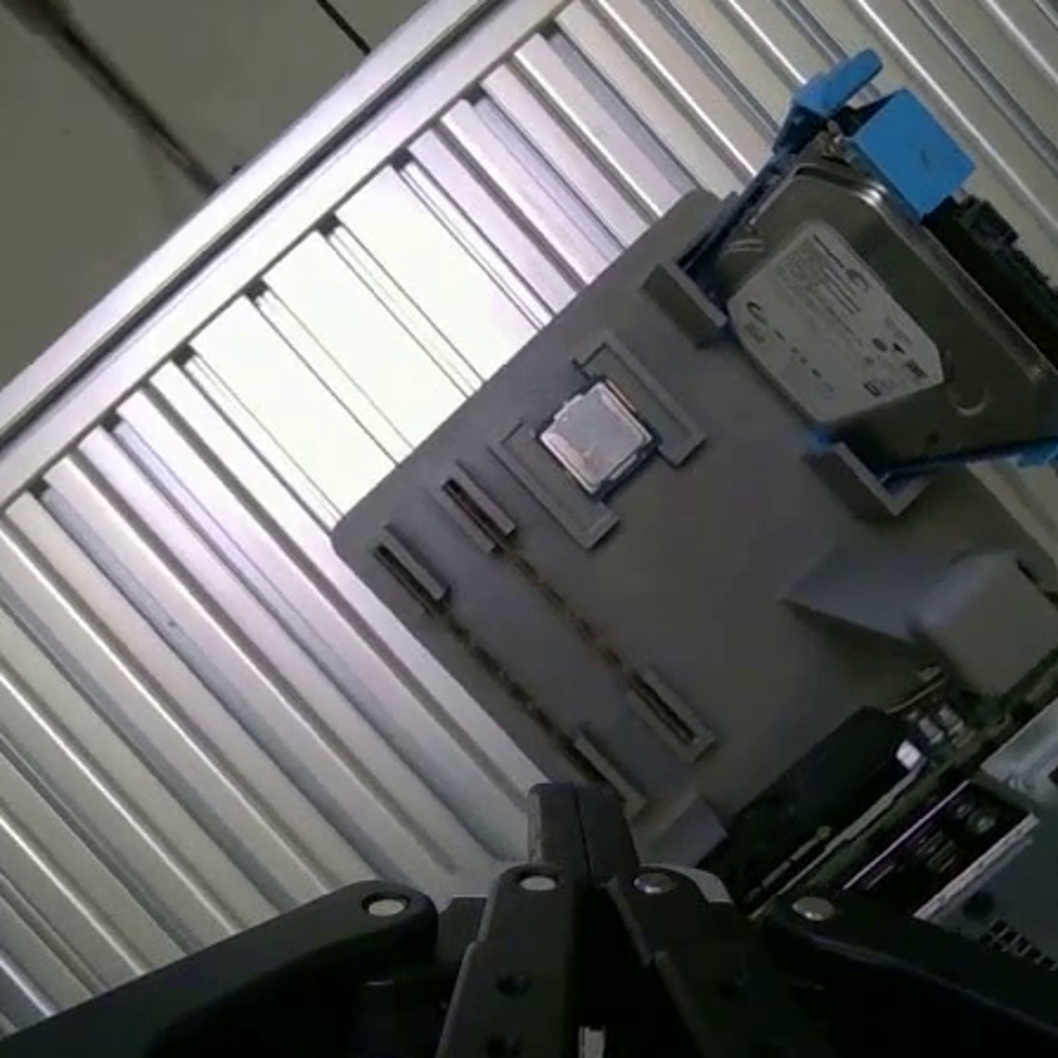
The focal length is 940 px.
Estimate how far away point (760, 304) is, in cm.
31.8
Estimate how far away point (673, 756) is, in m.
0.37
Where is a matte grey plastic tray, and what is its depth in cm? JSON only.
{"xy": [744, 540], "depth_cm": 37.1}
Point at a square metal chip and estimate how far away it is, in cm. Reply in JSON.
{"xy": [592, 436], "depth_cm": 35.8}
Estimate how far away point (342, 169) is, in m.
0.37
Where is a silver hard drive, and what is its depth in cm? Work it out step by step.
Location: (862, 339)
Endpoints: (778, 181), (1016, 442)
Size in the image = sqrt((1016 - 778)**2 + (442 - 181)**2) = 353 px
Actual size ~ 9.8 cm
Depth = focal length * actual size / size in the image = 940 * 9.8 / 353 = 26.1 cm
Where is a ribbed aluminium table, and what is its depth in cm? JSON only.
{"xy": [105, 564], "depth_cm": 37.8}
